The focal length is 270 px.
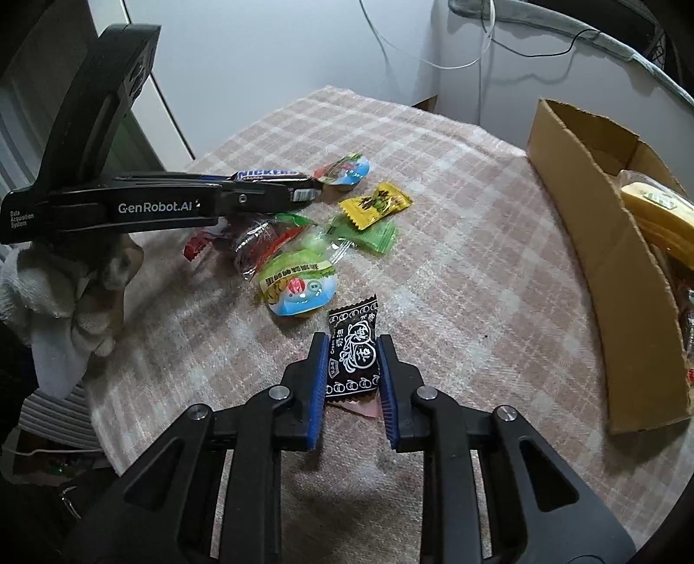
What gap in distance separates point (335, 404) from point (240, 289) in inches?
3.58

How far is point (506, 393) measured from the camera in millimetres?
106

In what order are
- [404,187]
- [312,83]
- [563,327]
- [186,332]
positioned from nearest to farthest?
1. [563,327]
2. [186,332]
3. [404,187]
4. [312,83]

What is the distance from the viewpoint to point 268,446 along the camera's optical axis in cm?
5.4

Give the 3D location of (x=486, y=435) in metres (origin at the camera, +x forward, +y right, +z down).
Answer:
(0.060, 0.040, 0.047)

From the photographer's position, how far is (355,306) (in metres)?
0.137

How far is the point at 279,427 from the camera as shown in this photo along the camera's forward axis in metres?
0.065

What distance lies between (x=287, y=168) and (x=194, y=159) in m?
0.178

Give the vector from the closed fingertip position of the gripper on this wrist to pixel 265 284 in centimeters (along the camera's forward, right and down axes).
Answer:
(1.0, -4.6, -3.1)

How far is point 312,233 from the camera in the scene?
0.545 ft

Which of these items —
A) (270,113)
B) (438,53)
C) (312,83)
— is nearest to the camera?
(270,113)

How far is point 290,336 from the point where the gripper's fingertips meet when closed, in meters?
0.033

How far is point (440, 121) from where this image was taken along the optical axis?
0.786ft

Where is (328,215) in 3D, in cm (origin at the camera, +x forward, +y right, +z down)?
(18.6, -1.5, -4.1)

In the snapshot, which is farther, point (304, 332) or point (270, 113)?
point (270, 113)

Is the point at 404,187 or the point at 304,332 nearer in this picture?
the point at 304,332

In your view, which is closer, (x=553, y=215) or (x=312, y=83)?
(x=553, y=215)

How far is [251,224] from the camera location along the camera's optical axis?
152 mm

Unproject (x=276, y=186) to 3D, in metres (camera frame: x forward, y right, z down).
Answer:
(0.153, -0.044, -0.054)

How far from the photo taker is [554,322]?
0.119 m

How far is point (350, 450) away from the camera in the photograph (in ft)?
0.333

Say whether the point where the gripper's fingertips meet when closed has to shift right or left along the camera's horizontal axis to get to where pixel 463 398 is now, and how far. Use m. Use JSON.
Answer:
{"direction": "right", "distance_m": 0.053}

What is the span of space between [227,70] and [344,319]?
34.7 cm

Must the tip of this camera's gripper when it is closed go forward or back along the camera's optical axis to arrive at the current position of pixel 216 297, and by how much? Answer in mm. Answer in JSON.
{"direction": "forward", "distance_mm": 28}

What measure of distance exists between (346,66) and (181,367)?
0.492m

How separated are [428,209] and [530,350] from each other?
11.3 centimetres

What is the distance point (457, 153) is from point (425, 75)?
497 mm
